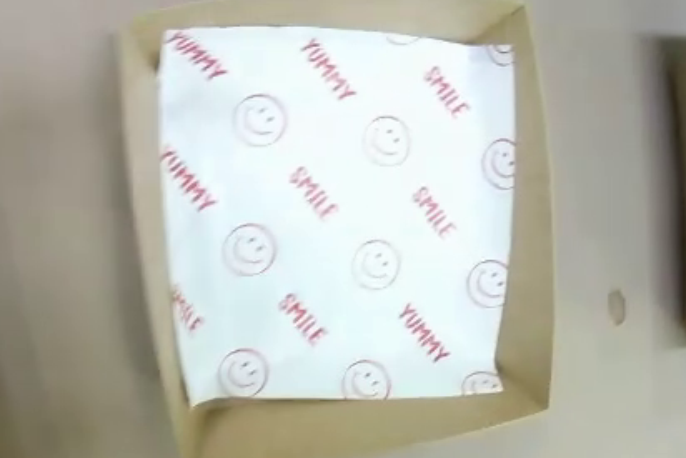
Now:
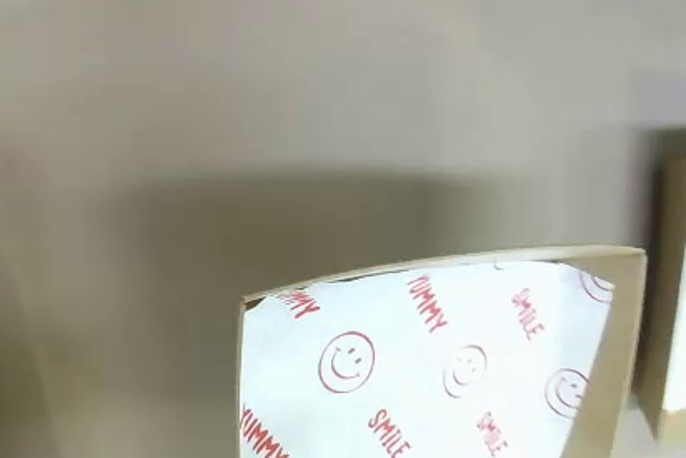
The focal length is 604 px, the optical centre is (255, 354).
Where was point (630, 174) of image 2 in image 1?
[642, 78]
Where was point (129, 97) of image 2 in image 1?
out of view
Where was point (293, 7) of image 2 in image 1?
out of view
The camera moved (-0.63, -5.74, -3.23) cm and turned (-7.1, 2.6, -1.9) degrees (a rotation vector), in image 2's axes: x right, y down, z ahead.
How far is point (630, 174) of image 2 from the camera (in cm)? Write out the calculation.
Same point in image 1: (642, 78)
Lens distortion: too large to triangulate
Depth by eye: about 22.8 cm
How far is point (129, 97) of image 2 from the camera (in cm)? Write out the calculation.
Same point in image 1: out of view, so can't triangulate
Depth by eye: about 19.1 cm
